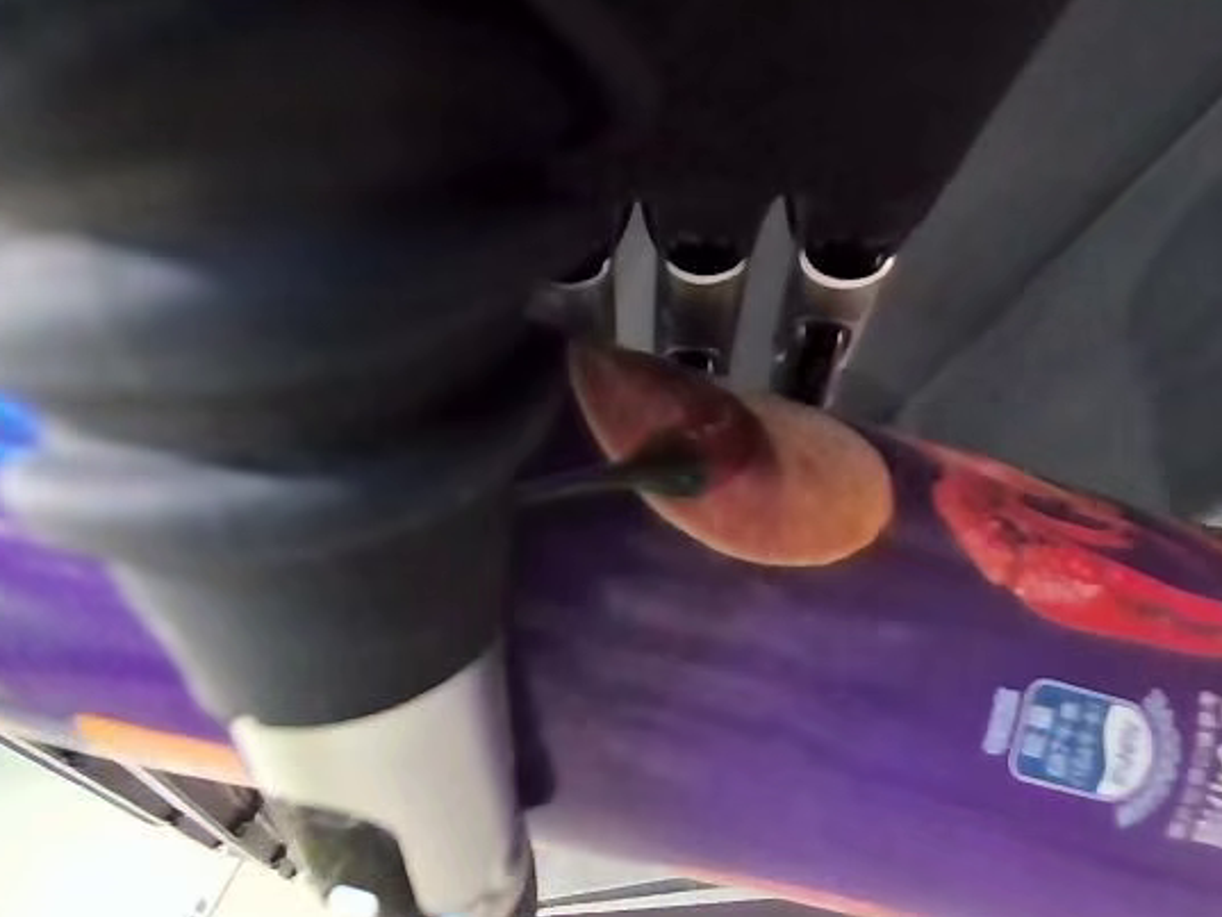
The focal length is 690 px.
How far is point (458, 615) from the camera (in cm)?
6.7
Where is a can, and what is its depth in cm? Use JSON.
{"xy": [897, 676], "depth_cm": 8.6}
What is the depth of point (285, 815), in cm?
7.8
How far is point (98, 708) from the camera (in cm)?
8.7
